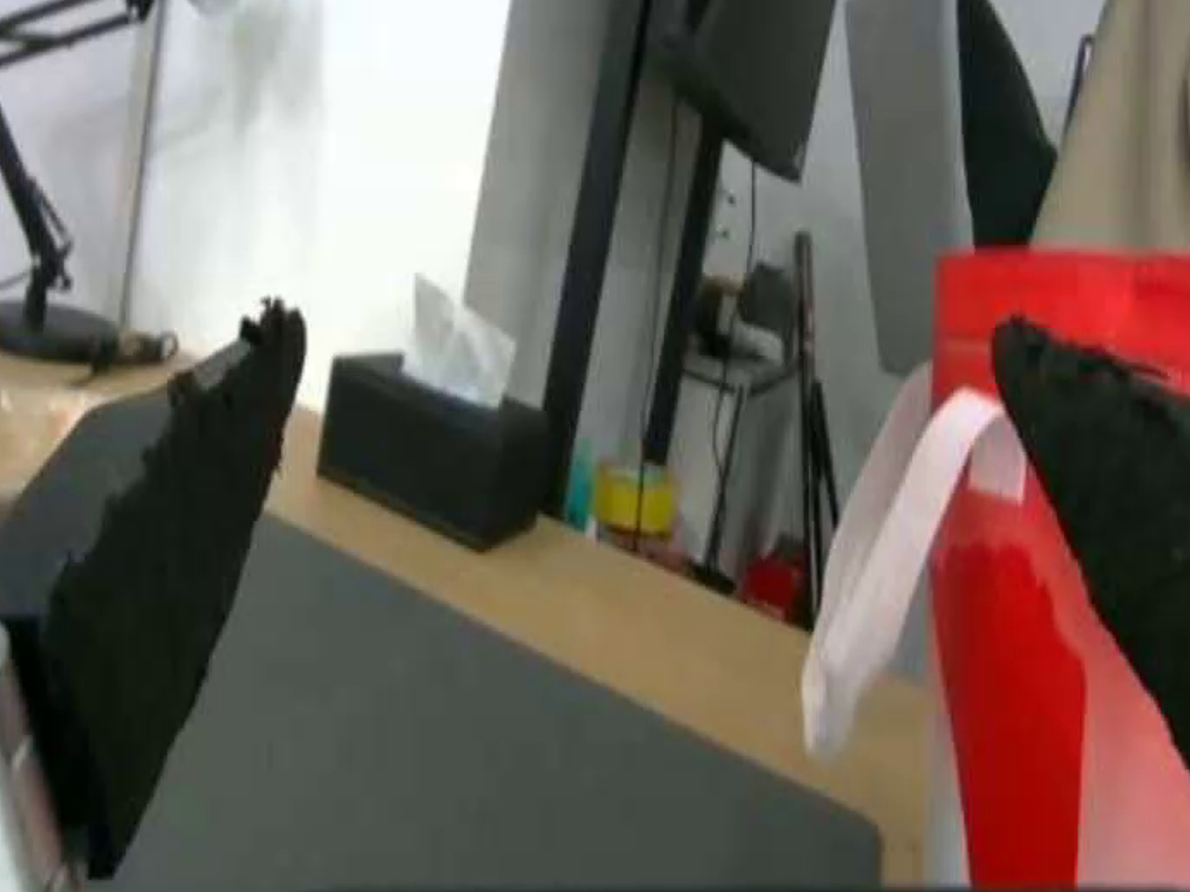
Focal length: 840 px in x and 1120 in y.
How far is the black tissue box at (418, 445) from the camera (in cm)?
83.6
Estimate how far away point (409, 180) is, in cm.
100.9
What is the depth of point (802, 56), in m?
1.45
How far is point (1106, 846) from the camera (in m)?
0.22
